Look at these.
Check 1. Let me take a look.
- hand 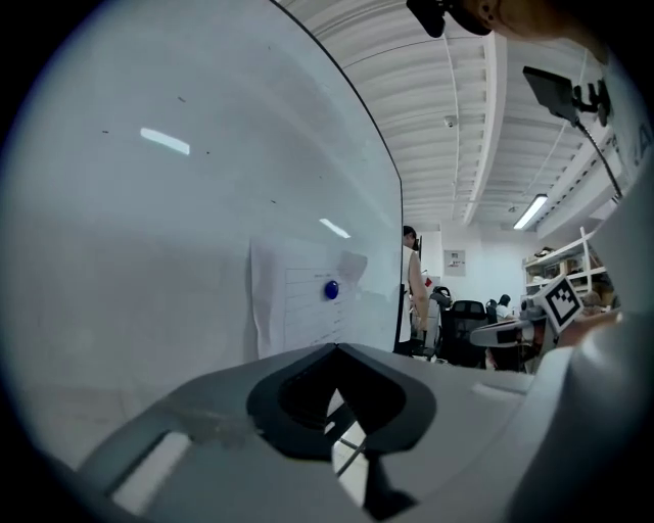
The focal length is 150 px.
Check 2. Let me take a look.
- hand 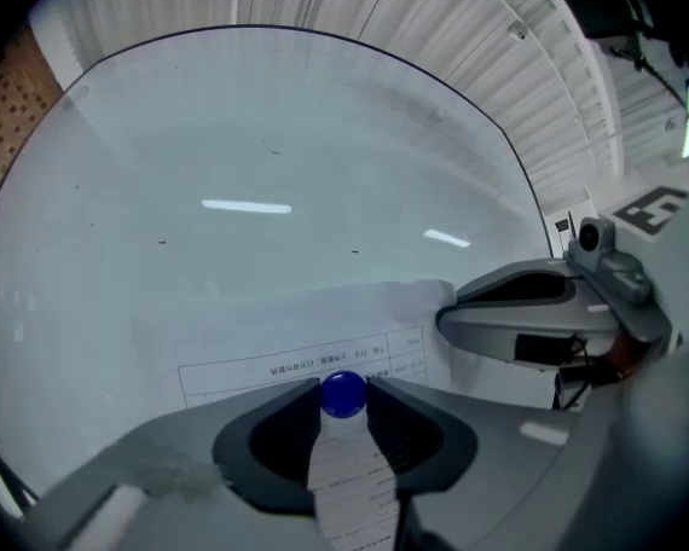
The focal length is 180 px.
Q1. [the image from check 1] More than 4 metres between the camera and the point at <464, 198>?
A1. No

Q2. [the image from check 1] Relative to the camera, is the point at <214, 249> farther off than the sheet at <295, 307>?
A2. No

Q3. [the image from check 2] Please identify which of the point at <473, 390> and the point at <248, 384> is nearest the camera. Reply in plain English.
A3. For the point at <473, 390> versus the point at <248, 384>, closer to the camera is the point at <248, 384>.

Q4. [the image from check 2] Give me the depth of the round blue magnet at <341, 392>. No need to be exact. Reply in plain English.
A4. The picture puts the round blue magnet at <341, 392> at a depth of 0.10 metres.

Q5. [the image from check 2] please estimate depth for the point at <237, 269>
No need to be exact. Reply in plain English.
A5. The picture puts the point at <237, 269> at a depth of 0.10 metres.

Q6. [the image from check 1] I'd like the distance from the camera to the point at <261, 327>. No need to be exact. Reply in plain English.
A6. The distance from the camera to the point at <261, 327> comes out to 0.14 metres.

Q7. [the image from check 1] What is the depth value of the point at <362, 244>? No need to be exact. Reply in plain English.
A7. From the lens, the point at <362, 244> is about 0.33 metres away.

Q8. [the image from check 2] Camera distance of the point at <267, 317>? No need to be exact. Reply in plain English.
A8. The z-distance from the camera to the point at <267, 317> is 0.10 metres.

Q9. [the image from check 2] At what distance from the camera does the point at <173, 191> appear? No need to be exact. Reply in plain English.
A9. The distance from the camera to the point at <173, 191> is 0.09 metres.

